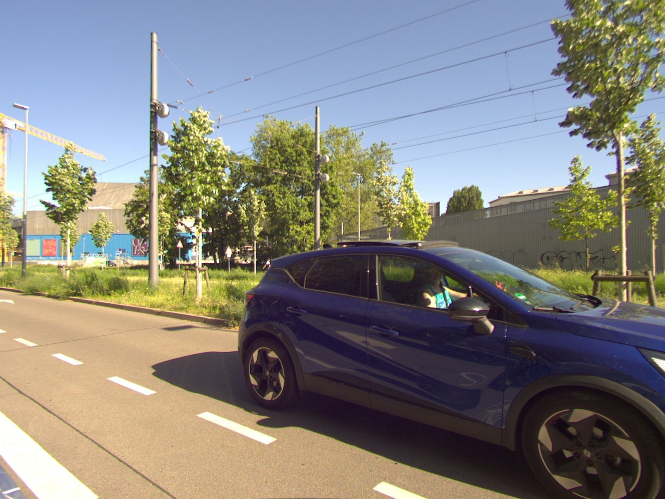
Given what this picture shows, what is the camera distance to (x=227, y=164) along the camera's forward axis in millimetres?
12134

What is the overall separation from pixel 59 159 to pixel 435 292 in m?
19.9

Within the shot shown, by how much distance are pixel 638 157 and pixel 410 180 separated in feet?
71.0

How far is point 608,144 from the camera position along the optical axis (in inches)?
256

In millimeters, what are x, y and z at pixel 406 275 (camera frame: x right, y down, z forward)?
(567, 193, 3258)

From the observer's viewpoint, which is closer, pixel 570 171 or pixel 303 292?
pixel 303 292

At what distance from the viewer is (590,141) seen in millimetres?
6484

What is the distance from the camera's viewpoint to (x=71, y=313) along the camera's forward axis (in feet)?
35.7

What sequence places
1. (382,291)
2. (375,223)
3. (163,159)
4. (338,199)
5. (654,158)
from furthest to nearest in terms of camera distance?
(375,223), (338,199), (654,158), (163,159), (382,291)

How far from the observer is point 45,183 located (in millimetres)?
17308

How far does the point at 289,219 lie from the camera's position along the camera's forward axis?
4388cm

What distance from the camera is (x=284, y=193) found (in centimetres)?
4500

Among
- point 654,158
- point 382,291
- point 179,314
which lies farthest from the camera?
point 654,158

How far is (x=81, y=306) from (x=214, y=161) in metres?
6.17

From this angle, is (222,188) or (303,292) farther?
(222,188)

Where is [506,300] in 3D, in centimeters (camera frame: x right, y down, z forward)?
(137, 39, 337)

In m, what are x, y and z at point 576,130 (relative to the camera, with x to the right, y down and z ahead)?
(3.61, -1.72, 6.39)

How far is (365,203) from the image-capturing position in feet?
199

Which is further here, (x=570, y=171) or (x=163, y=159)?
(x=570, y=171)

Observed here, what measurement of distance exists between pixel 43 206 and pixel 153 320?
12.0 m

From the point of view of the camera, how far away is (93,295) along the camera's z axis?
13735mm

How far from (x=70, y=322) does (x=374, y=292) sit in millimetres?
8455

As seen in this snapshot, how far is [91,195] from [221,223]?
35025 mm
